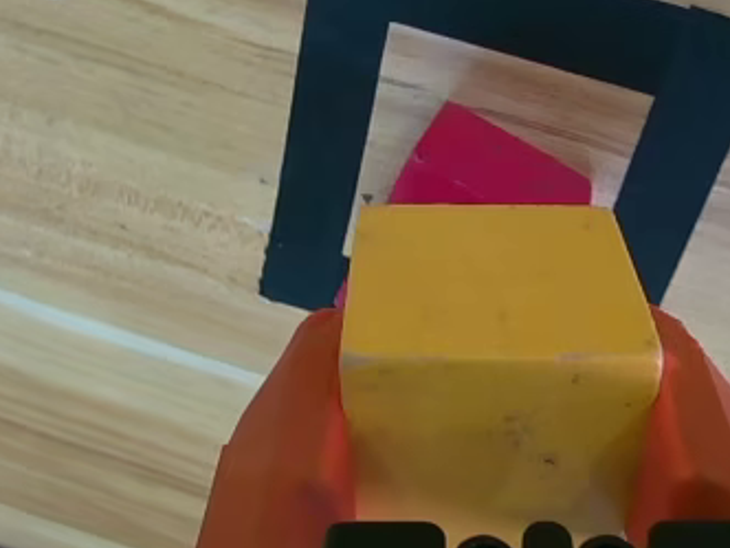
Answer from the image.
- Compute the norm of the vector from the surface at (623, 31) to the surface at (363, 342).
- The distance is about 10.7 centimeters.
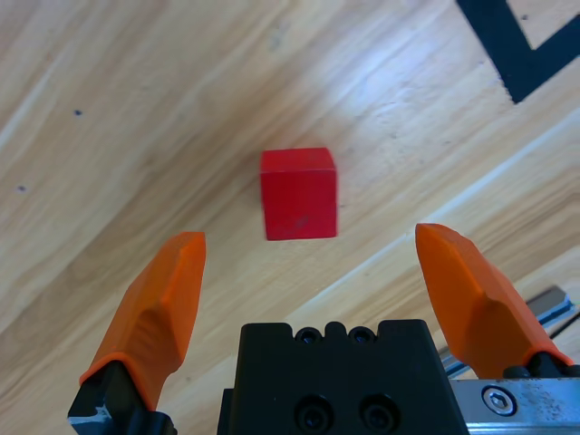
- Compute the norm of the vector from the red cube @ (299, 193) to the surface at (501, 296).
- The distance is about 10.8 centimeters.
